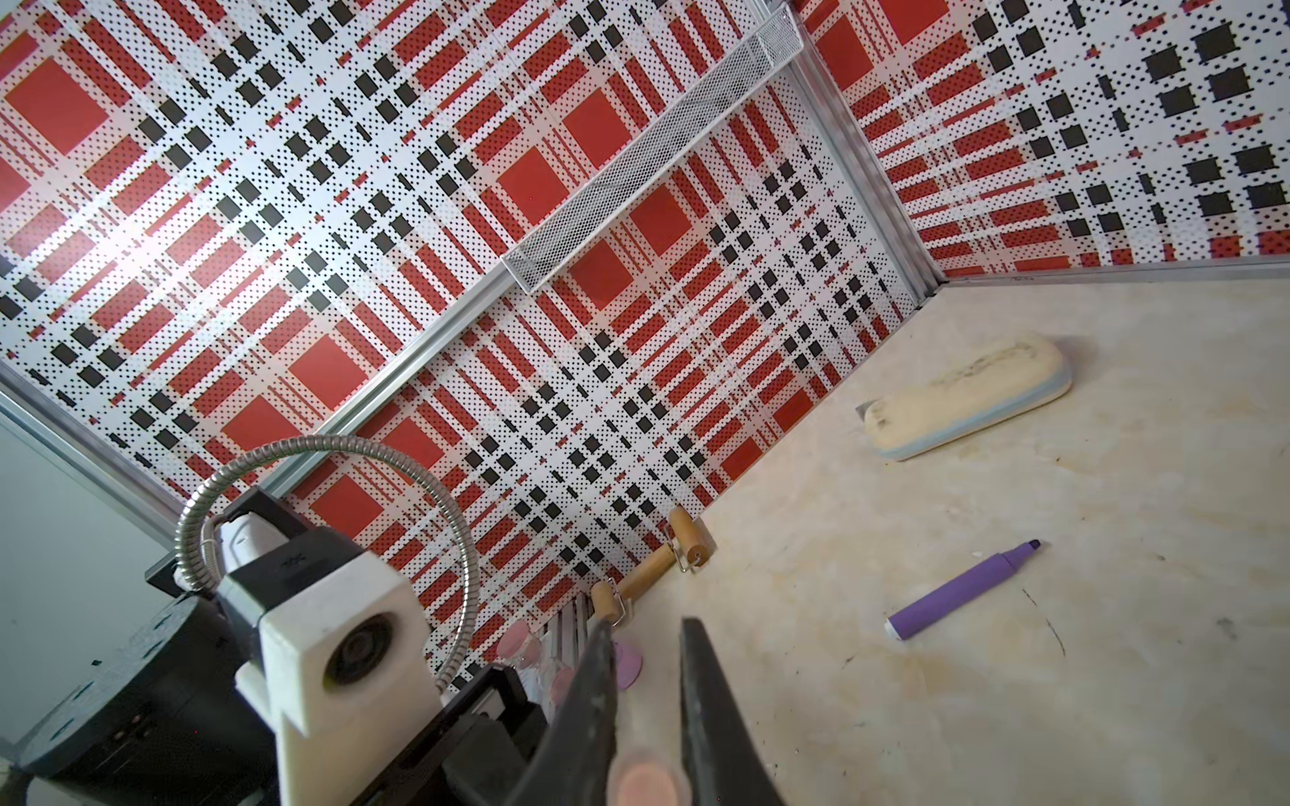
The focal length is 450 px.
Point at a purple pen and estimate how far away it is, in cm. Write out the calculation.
Location: (996, 566)
Opposite edges: (890, 633), (1040, 543)
Span in pixels = √((1040 - 890)² + (633 - 543)²) = 175 px
Real span ≈ 12.2 cm
Distance = focal length × real span / span in pixels = 450 × 12.2 / 175 = 31.4 cm
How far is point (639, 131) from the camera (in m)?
0.625
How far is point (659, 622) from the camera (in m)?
0.549
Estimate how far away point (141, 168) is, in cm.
52.5
